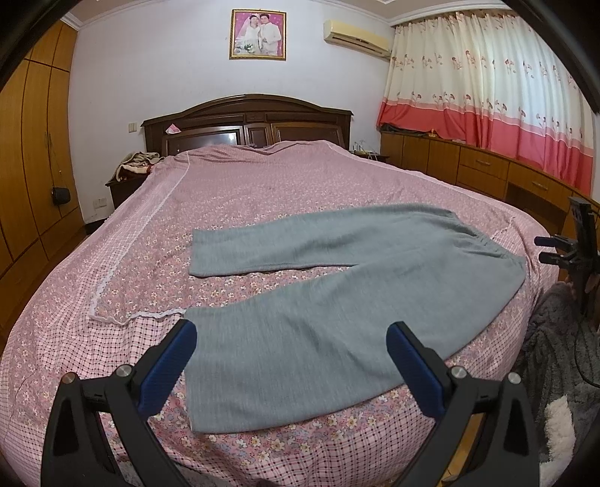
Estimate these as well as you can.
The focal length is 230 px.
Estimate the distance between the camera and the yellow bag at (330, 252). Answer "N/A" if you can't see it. N/A
Distance of the bed at (262, 187) from the lens? Answer "N/A" if you can't see it. Approximately 73.1 cm
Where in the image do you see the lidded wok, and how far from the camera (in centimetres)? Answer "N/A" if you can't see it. N/A
